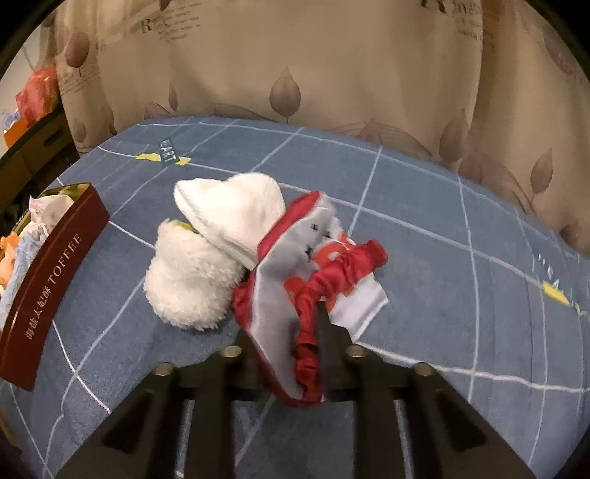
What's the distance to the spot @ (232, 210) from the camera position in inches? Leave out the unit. 4.7
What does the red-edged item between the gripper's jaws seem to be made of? It seems to be made of soft fabric, with shiny red trim around a white piece.
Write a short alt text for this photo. A gripper at a small pile of white and red fabric items on a blue cloth with white lines, beside a dark red toffee box.
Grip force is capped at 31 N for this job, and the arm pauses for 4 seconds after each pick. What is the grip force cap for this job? The grip force is capped at 31 N.
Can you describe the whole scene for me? A dark gripper reaches over a surface covered in blue cloth with white lines, where a white and red fabric item and some white cloths lie bunched together. A dark red box holding fabric pieces sits at the left edge. A beige curtain printed with leaves hangs behind.
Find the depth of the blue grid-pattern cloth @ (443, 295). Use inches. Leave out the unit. 5.7
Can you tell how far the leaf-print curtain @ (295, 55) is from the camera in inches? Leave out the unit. 9.6
